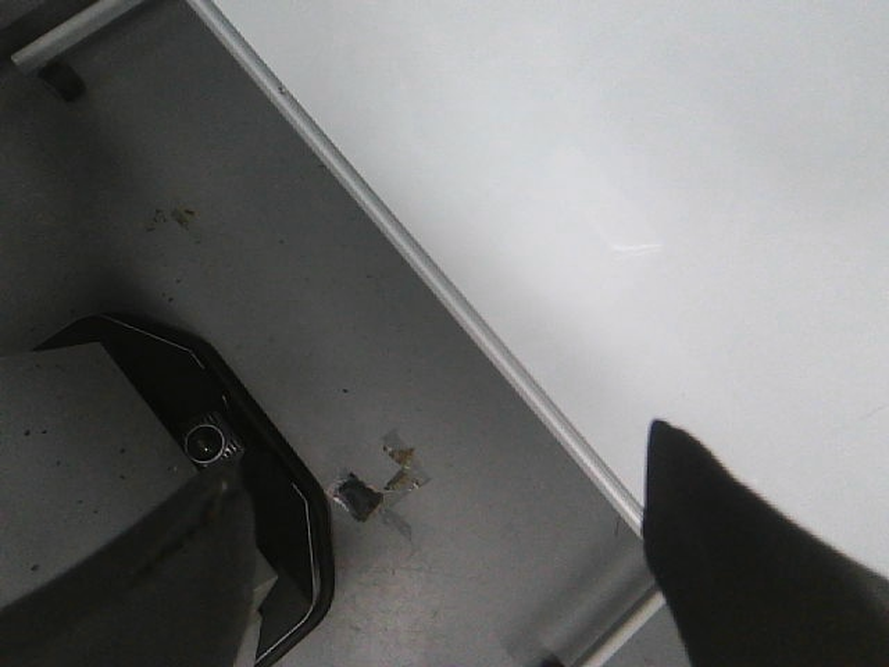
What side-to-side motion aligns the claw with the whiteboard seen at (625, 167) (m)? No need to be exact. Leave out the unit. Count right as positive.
+0.08
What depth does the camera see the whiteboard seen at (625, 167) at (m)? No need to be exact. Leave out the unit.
0.32
